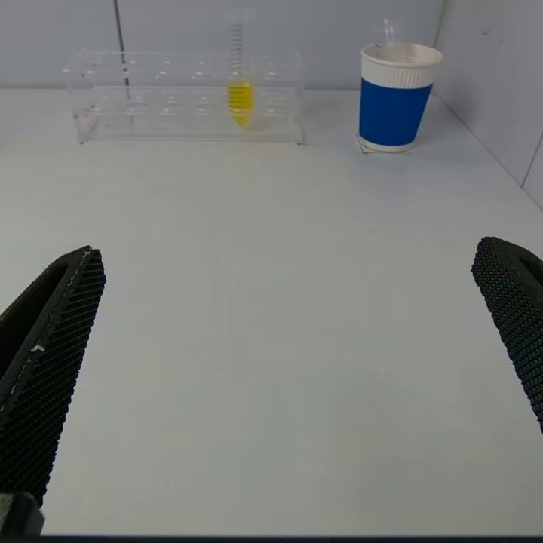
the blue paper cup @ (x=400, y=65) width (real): 0.062 m
